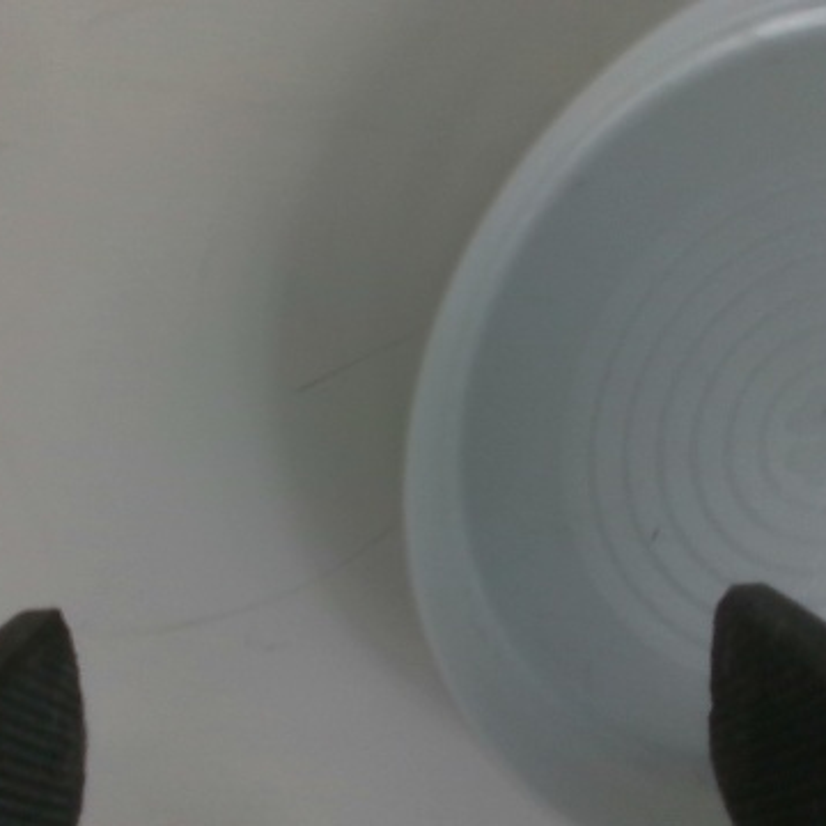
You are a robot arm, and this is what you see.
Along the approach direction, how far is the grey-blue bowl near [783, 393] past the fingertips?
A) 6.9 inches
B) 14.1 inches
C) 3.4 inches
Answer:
C
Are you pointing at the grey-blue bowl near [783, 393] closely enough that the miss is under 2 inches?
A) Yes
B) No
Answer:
B
